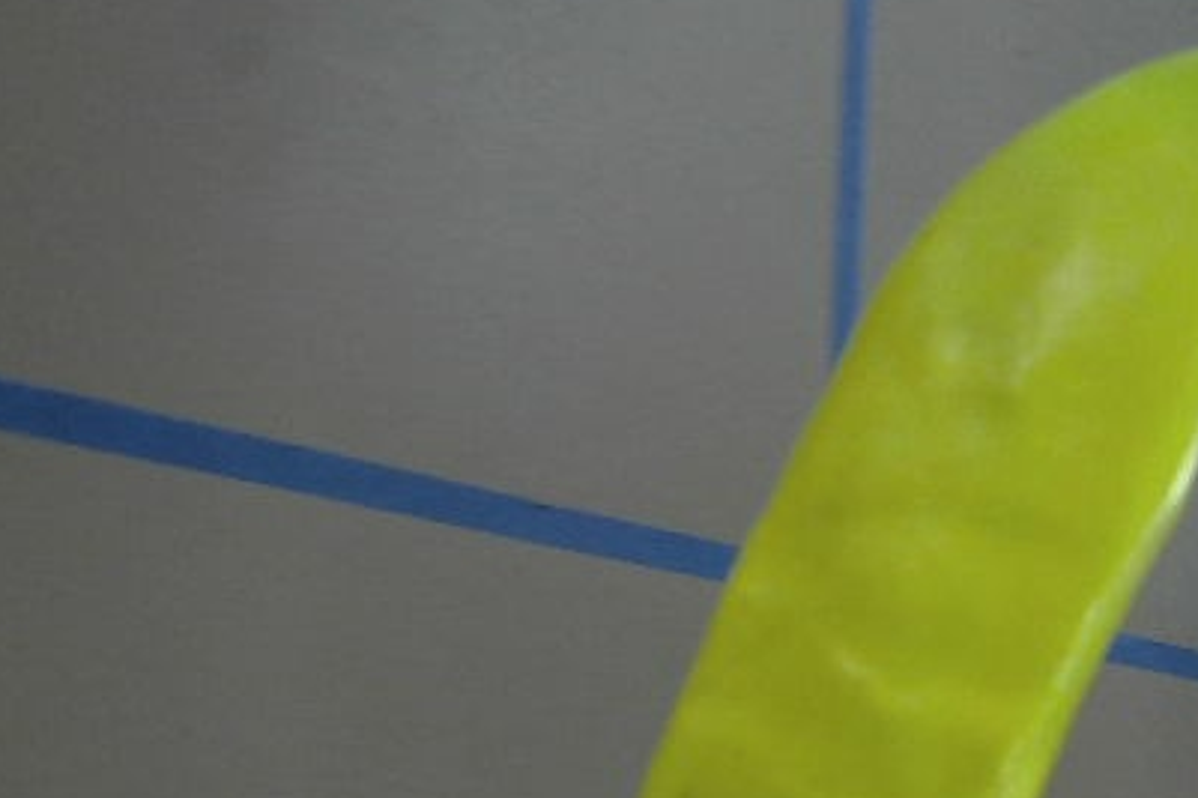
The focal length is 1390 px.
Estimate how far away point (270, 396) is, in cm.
29.4
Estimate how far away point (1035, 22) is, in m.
0.459
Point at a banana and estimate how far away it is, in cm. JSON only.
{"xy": [957, 536], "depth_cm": 14.5}
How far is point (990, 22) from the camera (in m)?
0.446
